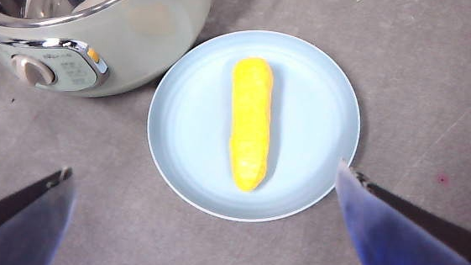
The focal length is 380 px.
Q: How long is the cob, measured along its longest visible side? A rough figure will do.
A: 5 inches or so.
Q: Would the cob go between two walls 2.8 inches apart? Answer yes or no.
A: Yes
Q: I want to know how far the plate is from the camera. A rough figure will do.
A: Somewhere near 15 inches.
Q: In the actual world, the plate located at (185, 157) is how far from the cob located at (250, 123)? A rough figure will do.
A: Best guess: 3 inches.
